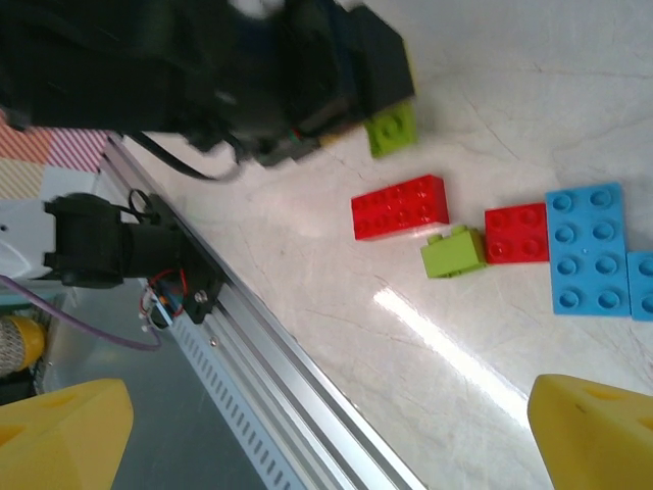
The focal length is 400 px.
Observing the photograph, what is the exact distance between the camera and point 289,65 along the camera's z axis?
17.7 centimetres

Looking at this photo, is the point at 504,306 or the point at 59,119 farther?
the point at 504,306

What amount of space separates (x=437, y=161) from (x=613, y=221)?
11.1 cm

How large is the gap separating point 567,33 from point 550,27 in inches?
0.43

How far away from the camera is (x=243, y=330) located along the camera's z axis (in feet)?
1.295

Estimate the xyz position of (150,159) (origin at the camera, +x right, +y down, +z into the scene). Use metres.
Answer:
(-0.236, -0.120, 0.551)

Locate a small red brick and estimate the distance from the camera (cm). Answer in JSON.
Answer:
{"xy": [516, 233], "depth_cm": 21.5}

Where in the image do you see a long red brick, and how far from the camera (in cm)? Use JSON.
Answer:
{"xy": [399, 207], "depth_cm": 26.5}

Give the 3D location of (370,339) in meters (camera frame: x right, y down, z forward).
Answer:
(0.036, 0.068, 0.295)

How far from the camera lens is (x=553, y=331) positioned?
21.7 cm

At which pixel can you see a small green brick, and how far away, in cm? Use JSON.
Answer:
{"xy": [453, 252], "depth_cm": 22.5}

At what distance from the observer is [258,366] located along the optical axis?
37.6cm

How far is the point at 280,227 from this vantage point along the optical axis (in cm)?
36.8

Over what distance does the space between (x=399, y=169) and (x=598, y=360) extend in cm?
16.5

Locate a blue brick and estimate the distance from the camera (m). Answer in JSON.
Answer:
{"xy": [588, 250], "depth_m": 0.192}

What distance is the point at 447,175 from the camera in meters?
0.263

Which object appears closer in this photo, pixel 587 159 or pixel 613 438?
pixel 613 438

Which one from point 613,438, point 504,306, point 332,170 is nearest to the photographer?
point 613,438

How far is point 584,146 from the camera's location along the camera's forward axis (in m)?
0.213

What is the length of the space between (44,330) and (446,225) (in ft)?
2.857

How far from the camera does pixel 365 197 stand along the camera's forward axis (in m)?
0.284
